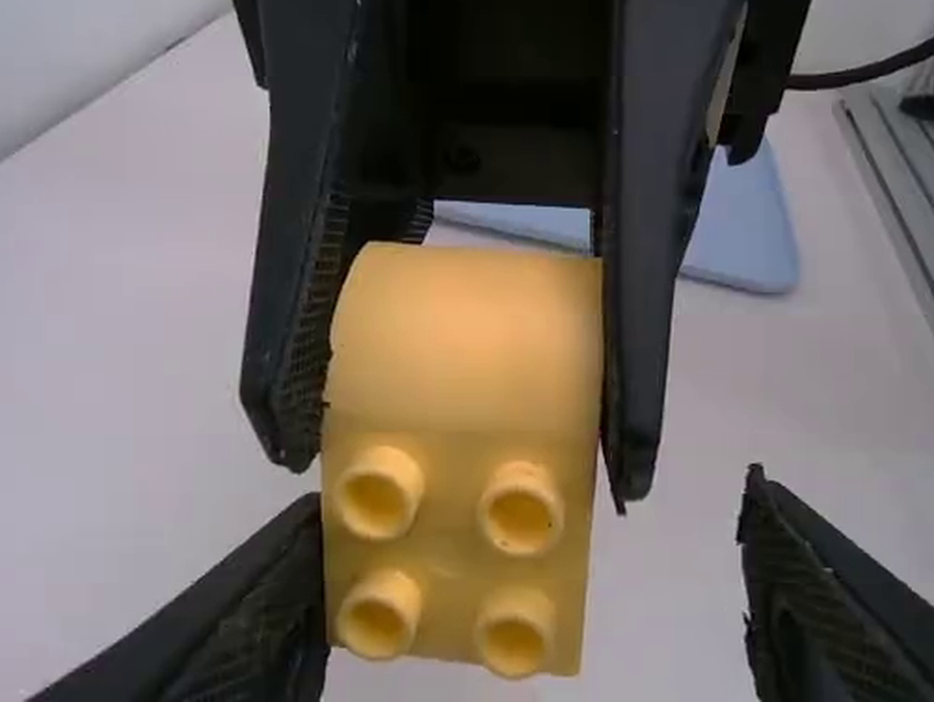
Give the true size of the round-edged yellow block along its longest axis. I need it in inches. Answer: 1.8
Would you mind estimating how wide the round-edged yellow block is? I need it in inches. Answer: 1.2
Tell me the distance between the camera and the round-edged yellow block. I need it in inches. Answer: 3.1
